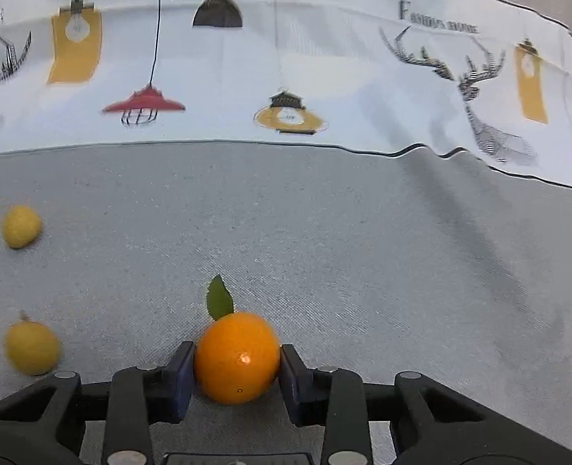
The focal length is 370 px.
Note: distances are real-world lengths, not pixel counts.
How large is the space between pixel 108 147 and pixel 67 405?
254 millimetres

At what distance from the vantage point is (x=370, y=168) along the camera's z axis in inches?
11.46

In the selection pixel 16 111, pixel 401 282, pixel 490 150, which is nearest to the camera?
pixel 401 282

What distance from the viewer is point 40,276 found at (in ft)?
0.594

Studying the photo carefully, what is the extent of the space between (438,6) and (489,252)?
38.4 cm

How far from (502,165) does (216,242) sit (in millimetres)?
316

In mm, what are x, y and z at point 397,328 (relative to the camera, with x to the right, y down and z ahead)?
(60, 50, 189)

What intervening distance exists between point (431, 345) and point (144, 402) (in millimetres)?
157

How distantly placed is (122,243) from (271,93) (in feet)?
0.746

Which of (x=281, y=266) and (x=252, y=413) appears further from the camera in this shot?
(x=281, y=266)

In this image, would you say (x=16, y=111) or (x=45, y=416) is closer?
(x=45, y=416)

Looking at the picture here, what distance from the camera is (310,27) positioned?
0.401 metres

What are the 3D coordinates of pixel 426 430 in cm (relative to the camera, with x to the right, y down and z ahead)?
(2.9, 3.8, 6.4)

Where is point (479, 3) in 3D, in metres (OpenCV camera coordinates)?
(0.293, -0.337, 0.422)

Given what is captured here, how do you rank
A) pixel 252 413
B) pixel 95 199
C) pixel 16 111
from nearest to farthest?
pixel 252 413
pixel 95 199
pixel 16 111

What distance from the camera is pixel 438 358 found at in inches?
7.00

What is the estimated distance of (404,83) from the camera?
0.393 meters

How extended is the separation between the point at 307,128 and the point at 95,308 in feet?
0.761

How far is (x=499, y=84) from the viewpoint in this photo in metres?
0.428

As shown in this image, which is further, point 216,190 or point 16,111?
point 16,111

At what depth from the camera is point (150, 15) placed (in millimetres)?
370

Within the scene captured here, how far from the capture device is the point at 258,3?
0.388 metres

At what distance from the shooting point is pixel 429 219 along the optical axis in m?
0.256
